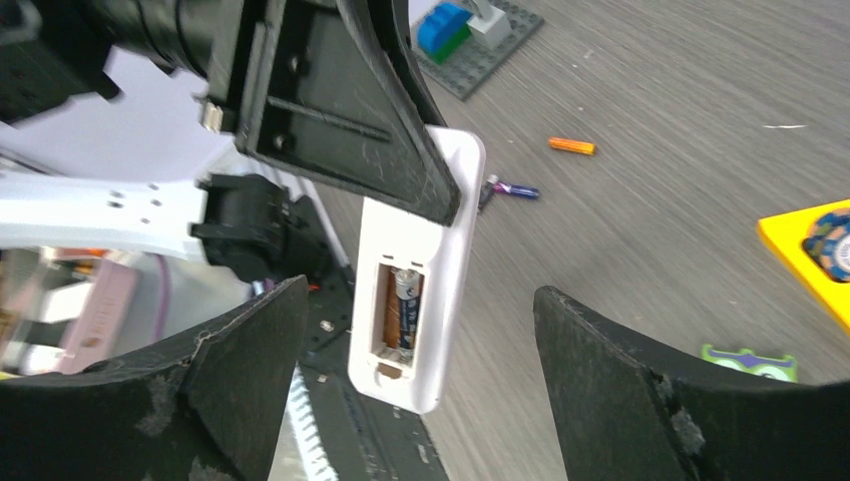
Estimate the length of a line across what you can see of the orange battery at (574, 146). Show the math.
Physical span ≈ 4.3 cm
Edge pixels: (548, 141), (593, 150)
Apparent span = √((593 - 548)² + (150 - 141)²) = 46 px
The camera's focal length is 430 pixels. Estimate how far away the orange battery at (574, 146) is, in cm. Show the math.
Depth = focal length · physical span / apparent span = 430 · 4.3 / 46 = 40.2 cm
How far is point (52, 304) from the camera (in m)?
0.697
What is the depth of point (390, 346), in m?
0.203
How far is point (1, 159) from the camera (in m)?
0.557
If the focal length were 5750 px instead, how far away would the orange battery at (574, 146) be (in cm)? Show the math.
Depth = focal length · physical span / apparent span = 5750 · 4.3 / 46 = 537.5 cm
